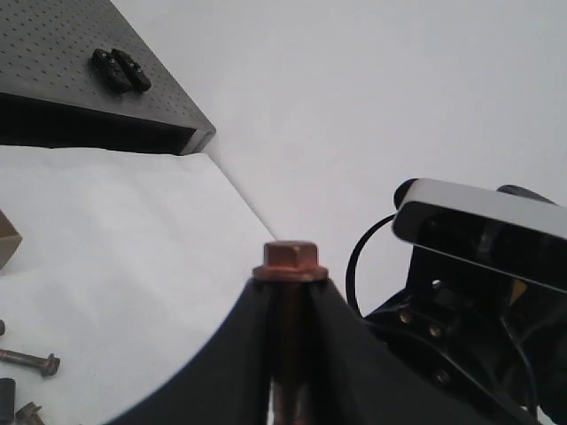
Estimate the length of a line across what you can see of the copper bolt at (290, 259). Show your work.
True size ≈ 1.1 cm
Opposite edges: (290, 241), (290, 282)
Size in pixels = 282 − 241 = 41 px
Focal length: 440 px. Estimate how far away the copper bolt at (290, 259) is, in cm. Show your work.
Depth = focal length × true size ÷ size in pixels = 440 × 1.1 ÷ 41 = 11.8 cm
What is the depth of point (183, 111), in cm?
94.6
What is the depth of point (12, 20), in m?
0.706
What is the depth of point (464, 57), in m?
0.741
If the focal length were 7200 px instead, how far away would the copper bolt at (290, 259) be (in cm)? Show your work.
Depth = focal length × true size ÷ size in pixels = 7200 × 1.1 ÷ 41 = 193.2 cm
